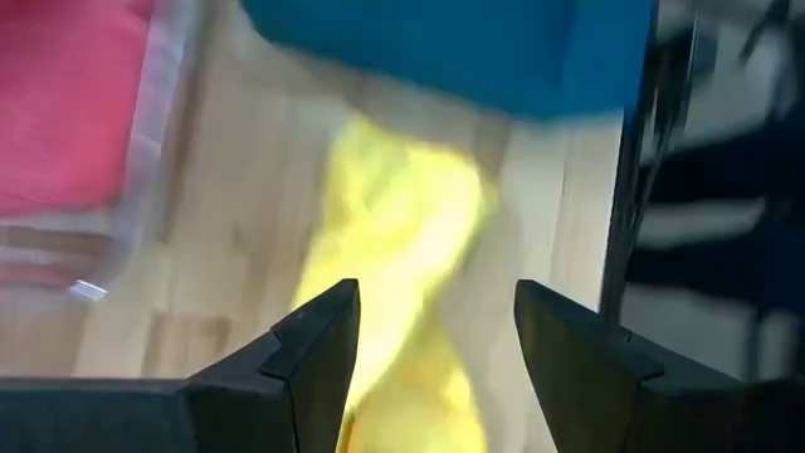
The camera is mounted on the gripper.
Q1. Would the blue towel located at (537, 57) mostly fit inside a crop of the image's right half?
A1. yes

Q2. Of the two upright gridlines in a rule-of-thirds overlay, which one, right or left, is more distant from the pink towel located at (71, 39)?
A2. right

